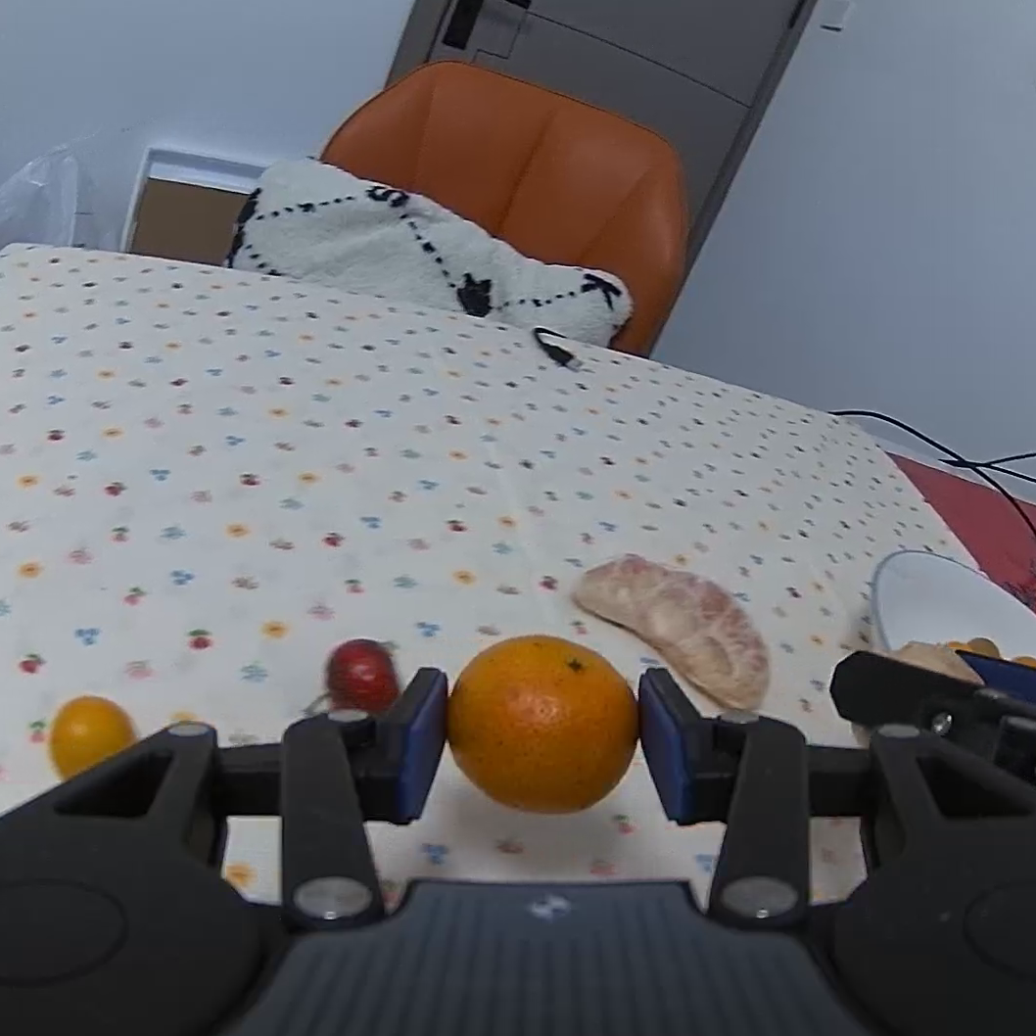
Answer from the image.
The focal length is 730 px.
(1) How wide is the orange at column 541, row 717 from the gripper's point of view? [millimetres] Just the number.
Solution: 38
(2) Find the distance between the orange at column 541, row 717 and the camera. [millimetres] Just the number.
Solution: 135
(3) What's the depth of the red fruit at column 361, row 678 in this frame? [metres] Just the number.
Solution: 0.203
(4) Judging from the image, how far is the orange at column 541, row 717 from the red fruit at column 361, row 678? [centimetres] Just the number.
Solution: 8.6
